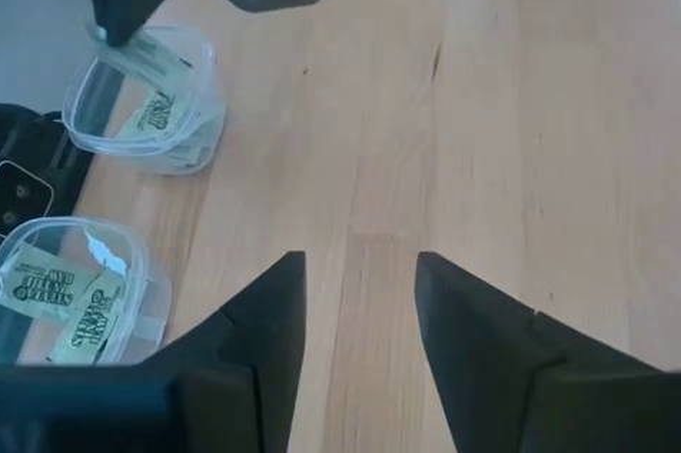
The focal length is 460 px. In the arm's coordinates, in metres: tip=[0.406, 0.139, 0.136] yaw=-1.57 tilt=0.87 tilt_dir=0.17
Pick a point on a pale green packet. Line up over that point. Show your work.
Pale green packet: at (43, 280)
Going straight down, the gripper lands at: (388, 373)
Gap right in the image ≈ -0.175 m
Gap up in the image ≈ 0.045 m
Image right, in the arm's axes = (cos(yaw), sin(yaw)) = (cos(-1.57), sin(-1.57)) = (0.001, -1.000)
Image up, in the arm's axes = (-sin(yaw), cos(yaw)) = (1.000, 0.001)
Move = gap right · image right + gap up · image up = -0.175 · (0.001, -1.000) + 0.045 · (1.000, 0.001) = (0.045, 0.175) m
New position = tip + move = (0.406, 0.139) + (0.045, 0.175) = (0.451, 0.314) m
Length of the move = √(0.045² + 0.175²) = 0.181 m
Lined up before moving (within 0.02 m)? 0.181 ≥ 0.02, so no
